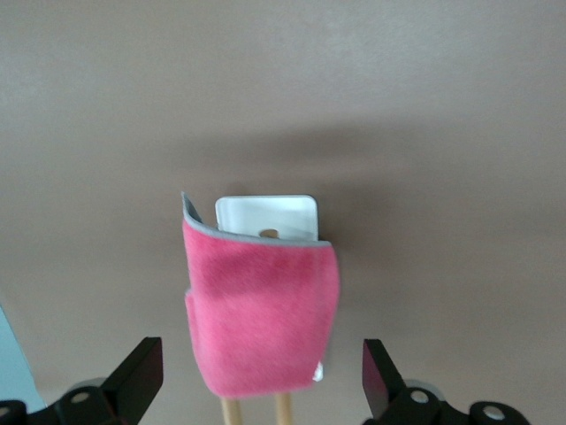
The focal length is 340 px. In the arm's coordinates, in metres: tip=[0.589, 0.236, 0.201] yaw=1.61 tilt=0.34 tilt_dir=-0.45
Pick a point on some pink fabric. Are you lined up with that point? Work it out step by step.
Pink fabric: at (262, 301)
Going straight down, the gripper lands at: (293, 248)
Gap right in the picture ≈ -0.020 m
Gap up in the picture ≈ -0.031 m
Picture right, in the arm's axes = (cos(yaw), sin(yaw)) = (cos(1.61), sin(1.61)) = (-0.039, 0.999)
Picture up, in the arm's axes = (-sin(yaw), cos(yaw)) = (-0.999, -0.039)
Move = gap right × picture right + gap up × picture up = -0.020 × (-0.039, 0.999) + (-0.031) × (-0.999, -0.039) = (0.032, -0.019) m
Target = tip + move = (0.589, 0.236) + (0.032, -0.019) = (0.621, 0.217) m
Length of the move = √(0.032² + (-0.019)²) = 0.037 m
Lined up (within 0.02 m)? 0.037 ≥ 0.02, so no
